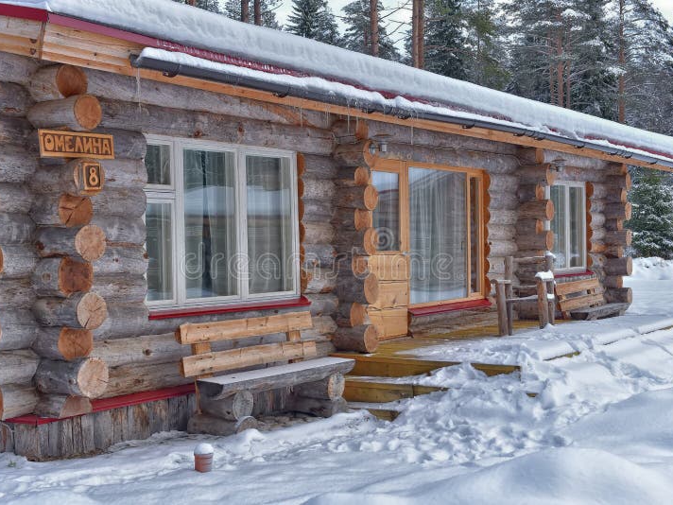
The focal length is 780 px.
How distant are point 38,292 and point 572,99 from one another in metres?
28.8

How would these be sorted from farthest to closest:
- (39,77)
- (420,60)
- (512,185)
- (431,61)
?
1. (431,61)
2. (420,60)
3. (512,185)
4. (39,77)

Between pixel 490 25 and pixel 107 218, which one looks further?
pixel 490 25

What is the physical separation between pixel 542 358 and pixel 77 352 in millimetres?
4473

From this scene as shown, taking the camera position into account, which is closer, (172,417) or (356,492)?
(356,492)

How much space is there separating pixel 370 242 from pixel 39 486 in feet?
14.5

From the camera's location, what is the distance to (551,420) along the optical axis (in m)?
6.50

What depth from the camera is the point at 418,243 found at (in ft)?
34.2

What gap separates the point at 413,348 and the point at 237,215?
261cm

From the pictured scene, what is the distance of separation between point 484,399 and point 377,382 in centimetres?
119

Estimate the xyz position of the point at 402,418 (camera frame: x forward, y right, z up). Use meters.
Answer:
(7.08, 0.59, -1.50)

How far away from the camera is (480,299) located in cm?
1154

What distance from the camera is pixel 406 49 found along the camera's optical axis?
117ft

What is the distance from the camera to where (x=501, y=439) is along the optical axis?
6.23m

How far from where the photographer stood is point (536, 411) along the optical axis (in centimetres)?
669

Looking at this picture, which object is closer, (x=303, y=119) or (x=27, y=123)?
(x=27, y=123)

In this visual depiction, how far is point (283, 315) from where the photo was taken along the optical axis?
24.8 feet

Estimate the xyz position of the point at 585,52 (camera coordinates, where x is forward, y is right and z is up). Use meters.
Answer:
(30.40, 9.63, 7.73)

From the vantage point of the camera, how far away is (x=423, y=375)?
7.72 metres

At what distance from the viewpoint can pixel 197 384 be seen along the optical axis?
6750 millimetres

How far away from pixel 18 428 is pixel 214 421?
1.58m

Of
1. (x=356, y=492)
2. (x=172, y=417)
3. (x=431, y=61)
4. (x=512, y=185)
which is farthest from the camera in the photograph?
(x=431, y=61)

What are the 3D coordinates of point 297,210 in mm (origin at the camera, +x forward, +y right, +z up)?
(8275, -416, 446)
